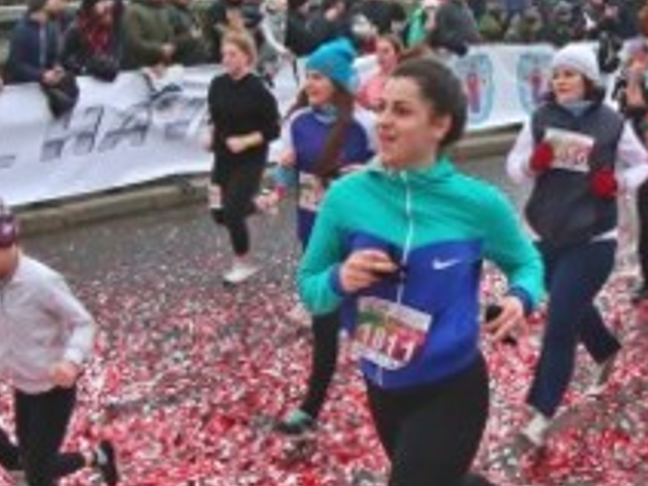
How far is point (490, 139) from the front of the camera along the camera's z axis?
19774 mm

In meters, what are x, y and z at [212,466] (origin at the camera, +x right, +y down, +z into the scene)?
(-0.53, 1.08, 7.07)

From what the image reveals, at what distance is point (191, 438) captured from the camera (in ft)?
24.6

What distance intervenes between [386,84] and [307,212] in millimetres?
4215

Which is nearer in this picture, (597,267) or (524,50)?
(597,267)

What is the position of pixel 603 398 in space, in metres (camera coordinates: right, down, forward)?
(1.54, 0.86, 7.76)

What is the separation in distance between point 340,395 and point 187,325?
2.11 meters

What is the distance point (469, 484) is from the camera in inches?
183

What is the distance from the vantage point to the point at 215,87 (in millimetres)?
9844

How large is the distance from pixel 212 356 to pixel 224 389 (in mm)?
757

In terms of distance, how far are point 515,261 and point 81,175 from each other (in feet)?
33.1

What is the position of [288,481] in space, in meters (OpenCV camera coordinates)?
(-0.16, 1.12, 6.79)

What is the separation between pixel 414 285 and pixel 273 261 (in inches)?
299

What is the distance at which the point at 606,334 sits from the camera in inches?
305

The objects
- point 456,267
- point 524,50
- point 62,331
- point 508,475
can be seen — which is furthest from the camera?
point 524,50

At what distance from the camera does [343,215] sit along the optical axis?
14.6 feet

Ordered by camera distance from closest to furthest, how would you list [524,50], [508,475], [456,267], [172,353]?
[456,267] < [508,475] < [172,353] < [524,50]

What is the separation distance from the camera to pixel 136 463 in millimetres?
7211

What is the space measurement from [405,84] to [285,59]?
40.1 feet

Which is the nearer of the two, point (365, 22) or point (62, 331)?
point (62, 331)

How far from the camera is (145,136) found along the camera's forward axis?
14.8 metres

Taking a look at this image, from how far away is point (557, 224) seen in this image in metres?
6.93
